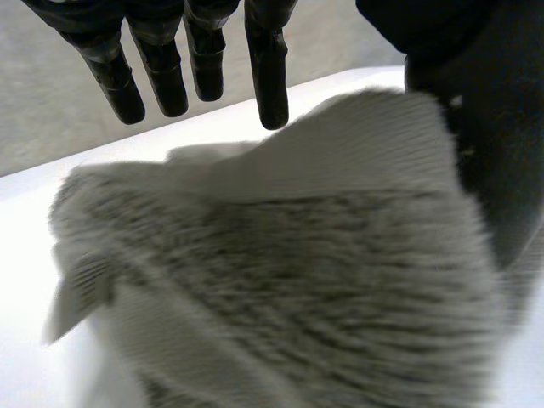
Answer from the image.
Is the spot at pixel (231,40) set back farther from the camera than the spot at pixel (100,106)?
Yes
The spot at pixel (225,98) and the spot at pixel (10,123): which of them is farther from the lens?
The spot at pixel (225,98)
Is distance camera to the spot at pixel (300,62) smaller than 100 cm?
Yes
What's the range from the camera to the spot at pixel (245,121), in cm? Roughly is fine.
Roughly 57 cm
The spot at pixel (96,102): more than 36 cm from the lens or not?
Yes
